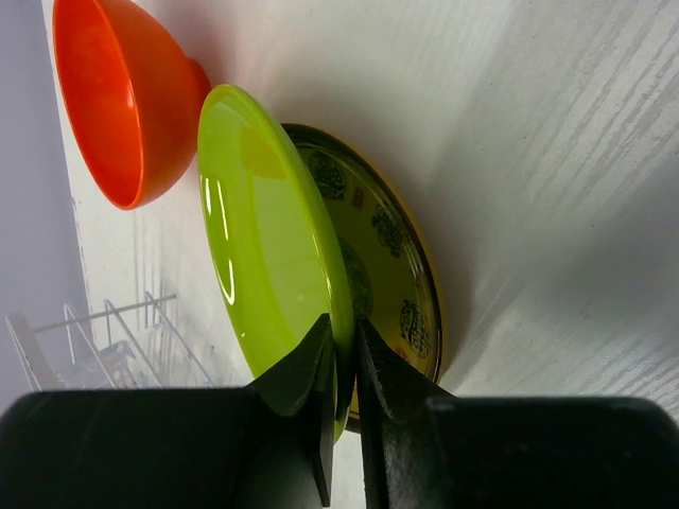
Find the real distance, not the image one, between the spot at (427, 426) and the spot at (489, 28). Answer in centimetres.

Around 12.6 centimetres

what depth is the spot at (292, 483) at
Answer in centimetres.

Around 5.8 centimetres

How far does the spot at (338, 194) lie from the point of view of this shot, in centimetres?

Around 17.7 centimetres

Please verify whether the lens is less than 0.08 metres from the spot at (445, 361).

Nope

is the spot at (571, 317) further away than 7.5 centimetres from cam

Yep

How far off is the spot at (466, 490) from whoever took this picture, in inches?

Around 1.2 inches

